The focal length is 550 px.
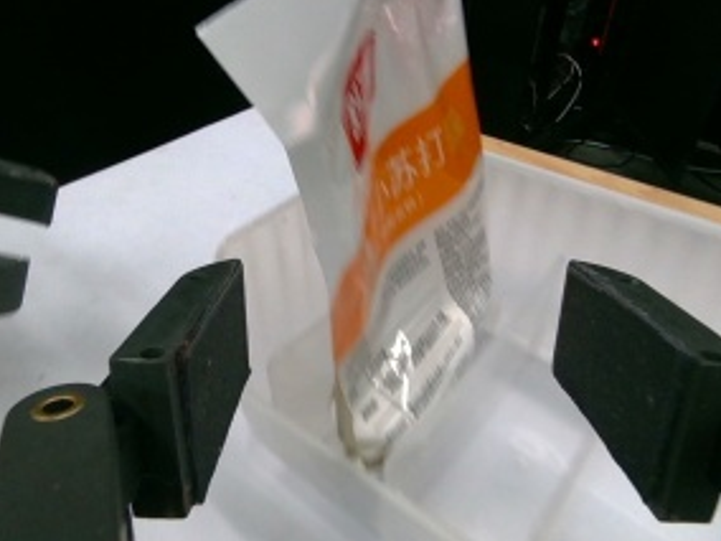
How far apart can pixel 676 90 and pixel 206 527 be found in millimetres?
1720

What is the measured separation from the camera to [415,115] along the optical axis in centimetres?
16.9

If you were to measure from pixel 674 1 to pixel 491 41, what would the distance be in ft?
1.676

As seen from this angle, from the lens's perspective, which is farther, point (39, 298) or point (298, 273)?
point (39, 298)

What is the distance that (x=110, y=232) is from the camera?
36.9cm

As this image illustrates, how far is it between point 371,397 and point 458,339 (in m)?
0.050

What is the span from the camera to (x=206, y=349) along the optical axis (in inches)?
3.07

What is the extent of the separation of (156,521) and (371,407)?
10.4 centimetres

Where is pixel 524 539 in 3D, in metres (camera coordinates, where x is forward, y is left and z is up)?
(0.209, -0.062, -0.103)

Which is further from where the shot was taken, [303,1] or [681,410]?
[303,1]

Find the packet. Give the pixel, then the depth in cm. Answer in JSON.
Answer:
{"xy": [407, 204], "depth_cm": 17.9}

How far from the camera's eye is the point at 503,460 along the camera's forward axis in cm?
23.3

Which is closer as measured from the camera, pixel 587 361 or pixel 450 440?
pixel 587 361

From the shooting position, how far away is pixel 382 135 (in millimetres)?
160

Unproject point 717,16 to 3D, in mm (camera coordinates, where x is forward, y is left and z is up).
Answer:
(1357, -872, 621)

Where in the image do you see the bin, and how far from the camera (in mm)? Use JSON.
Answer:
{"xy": [641, 229], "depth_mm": 226}

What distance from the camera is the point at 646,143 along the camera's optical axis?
1.670 meters

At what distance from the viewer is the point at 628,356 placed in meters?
0.082

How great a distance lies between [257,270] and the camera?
0.711 feet
